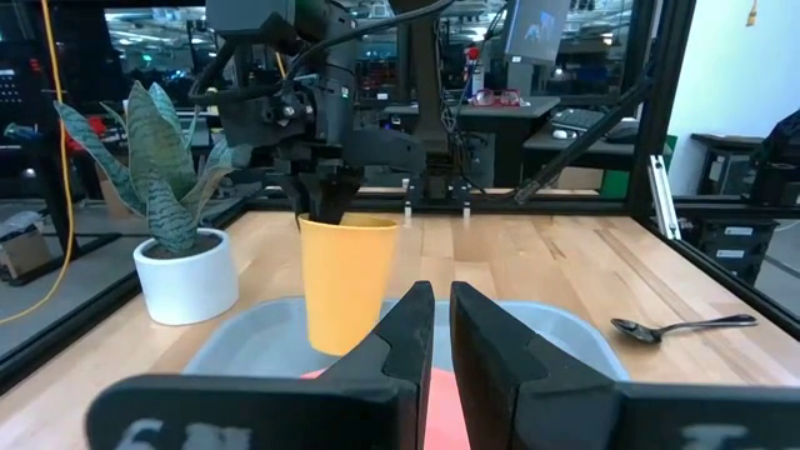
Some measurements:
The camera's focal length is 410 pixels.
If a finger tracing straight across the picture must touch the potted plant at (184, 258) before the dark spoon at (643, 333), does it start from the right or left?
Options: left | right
left
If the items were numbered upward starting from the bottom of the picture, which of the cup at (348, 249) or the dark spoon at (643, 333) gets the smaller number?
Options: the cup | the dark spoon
the dark spoon
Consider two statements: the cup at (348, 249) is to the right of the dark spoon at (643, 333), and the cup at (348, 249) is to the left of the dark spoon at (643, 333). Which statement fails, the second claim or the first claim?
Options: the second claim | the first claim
the first claim
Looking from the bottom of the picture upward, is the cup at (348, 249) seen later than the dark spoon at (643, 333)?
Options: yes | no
yes
